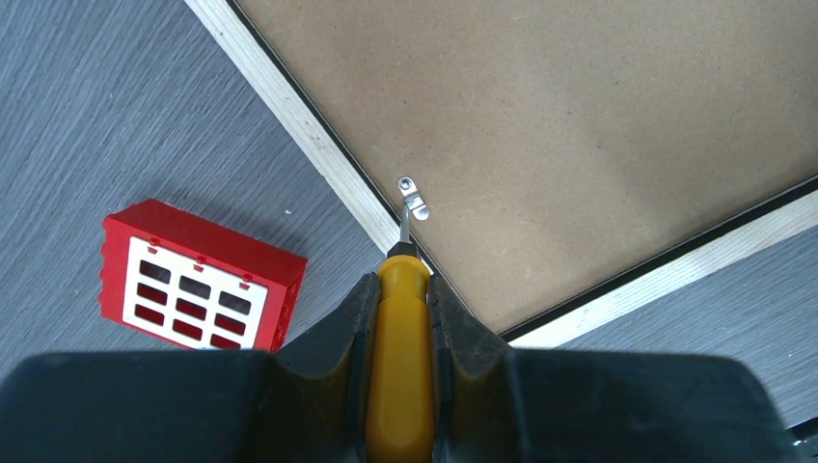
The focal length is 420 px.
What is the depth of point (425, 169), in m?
0.200
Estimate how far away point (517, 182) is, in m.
0.196
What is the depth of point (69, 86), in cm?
21.3
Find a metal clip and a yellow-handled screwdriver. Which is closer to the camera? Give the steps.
Metal clip: pixel (413, 202), depth ≈ 20.5 cm
Yellow-handled screwdriver: pixel (413, 441), depth ≈ 5.9 cm
Compare the depths: 5.9 < 20.5
Closer: yellow-handled screwdriver
